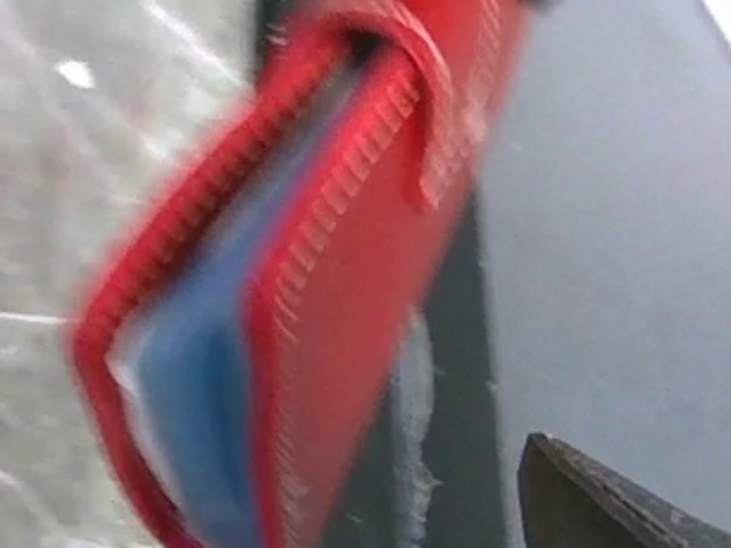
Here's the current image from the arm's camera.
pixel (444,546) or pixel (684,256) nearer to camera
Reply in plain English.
Pretty sure it's pixel (444,546).
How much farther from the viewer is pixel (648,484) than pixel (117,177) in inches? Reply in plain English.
Close to 6.3 inches.
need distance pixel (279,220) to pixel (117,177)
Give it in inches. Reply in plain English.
My estimate is 9.6 inches.
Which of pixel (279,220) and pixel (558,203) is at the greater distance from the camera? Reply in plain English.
Pixel (558,203) is the more distant one.
